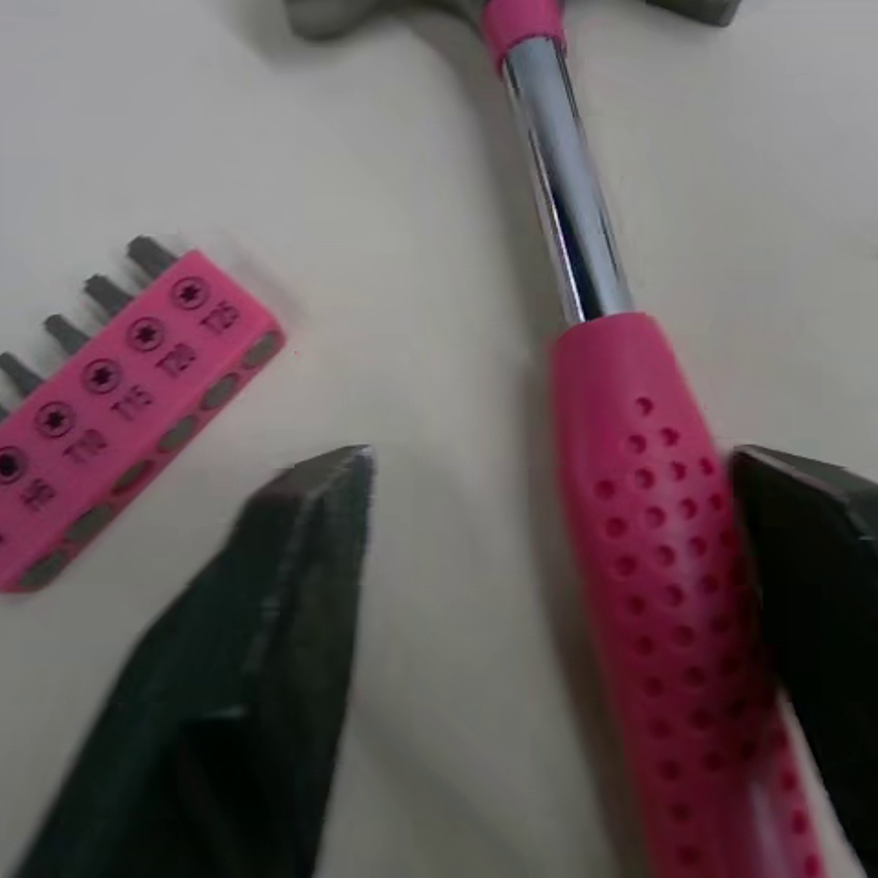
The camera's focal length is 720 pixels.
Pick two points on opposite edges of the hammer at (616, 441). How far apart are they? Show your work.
Physical size ≈ 2.0 cm
Opposite edges: (557, 456), (702, 420)
Size in the image = √((702 − 557)² + (456 − 420)²) = 149 px
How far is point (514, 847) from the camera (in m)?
0.086
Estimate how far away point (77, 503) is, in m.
0.091
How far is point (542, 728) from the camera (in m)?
0.088
